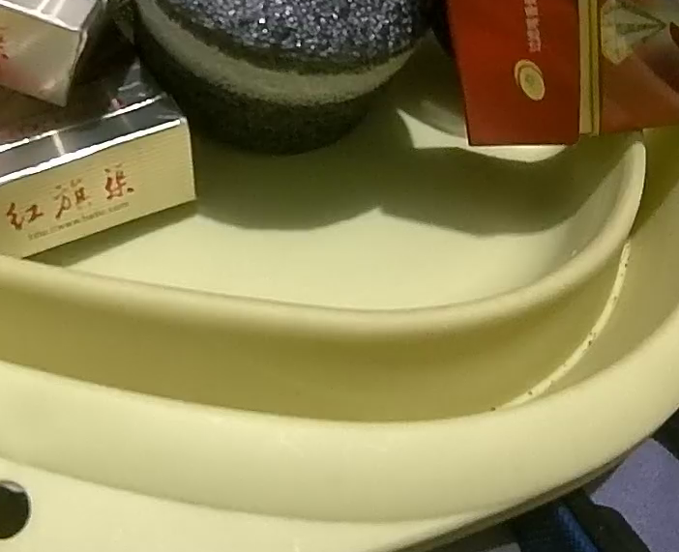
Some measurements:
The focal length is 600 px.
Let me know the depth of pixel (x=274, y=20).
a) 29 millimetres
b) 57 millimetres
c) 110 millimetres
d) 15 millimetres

c

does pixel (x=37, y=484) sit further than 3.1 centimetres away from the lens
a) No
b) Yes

b

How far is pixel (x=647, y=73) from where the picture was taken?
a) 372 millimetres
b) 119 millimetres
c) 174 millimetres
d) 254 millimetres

b

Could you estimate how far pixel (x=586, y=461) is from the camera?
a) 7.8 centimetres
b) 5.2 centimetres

a

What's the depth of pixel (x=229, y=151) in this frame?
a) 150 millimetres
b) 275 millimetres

a

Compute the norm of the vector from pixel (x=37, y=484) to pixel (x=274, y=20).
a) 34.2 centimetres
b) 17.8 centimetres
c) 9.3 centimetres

c

